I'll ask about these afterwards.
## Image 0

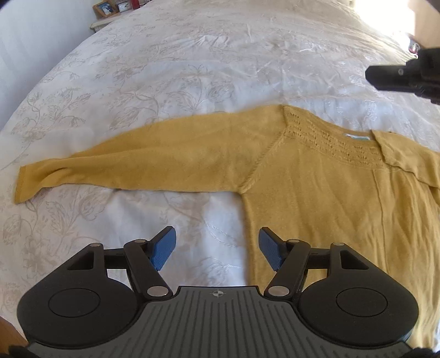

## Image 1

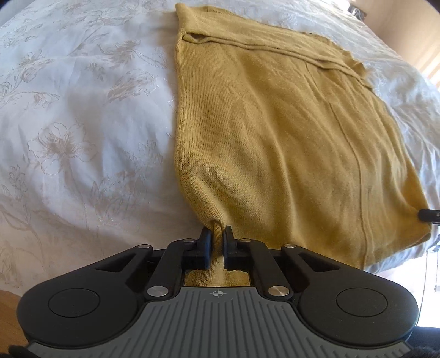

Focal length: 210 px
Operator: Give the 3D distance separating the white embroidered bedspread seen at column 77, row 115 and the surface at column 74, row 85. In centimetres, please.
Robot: It comes to 5.7 centimeters.
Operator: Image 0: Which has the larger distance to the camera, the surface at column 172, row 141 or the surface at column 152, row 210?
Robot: The surface at column 172, row 141 sits farther back.
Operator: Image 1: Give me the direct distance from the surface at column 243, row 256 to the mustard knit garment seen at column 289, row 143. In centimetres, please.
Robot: Looks like 13.6 centimeters.
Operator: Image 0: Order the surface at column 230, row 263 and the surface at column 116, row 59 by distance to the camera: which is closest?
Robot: The surface at column 230, row 263, it seems.
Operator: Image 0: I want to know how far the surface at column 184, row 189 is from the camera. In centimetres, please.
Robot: Depth: 26.7 centimeters.
